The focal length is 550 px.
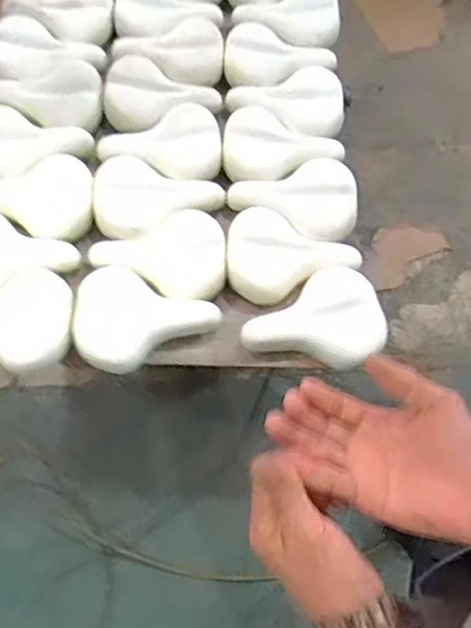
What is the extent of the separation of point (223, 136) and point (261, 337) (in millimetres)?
463

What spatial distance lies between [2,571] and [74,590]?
0.164 meters

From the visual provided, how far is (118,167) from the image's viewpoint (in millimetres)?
1168

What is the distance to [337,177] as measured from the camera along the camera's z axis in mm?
1169

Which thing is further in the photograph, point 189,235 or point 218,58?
point 218,58

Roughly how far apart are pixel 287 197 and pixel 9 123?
25.21 inches

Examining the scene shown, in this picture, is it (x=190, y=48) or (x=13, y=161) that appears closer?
(x=13, y=161)

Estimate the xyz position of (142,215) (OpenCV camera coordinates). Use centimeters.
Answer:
(-18.9, -20.0, 111.5)

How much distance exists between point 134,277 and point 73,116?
1.493 feet

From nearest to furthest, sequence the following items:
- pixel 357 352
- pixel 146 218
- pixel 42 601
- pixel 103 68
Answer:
pixel 357 352
pixel 146 218
pixel 42 601
pixel 103 68

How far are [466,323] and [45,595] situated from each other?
132.5cm

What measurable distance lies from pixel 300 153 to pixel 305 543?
3.168 ft

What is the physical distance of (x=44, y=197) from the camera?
1102 mm

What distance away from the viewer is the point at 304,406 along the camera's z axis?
40.4 centimetres

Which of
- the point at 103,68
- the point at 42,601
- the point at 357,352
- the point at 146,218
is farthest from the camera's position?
the point at 103,68

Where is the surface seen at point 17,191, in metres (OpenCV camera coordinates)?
(-0.430, -0.243, 1.081)

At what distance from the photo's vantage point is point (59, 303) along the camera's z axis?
1.047 metres

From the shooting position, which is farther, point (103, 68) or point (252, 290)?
point (103, 68)

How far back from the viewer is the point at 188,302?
1043mm

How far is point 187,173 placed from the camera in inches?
45.41

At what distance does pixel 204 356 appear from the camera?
104.1 cm

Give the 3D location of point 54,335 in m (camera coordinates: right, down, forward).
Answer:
(-0.341, 0.040, 1.038)

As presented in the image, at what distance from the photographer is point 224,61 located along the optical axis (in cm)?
132.8
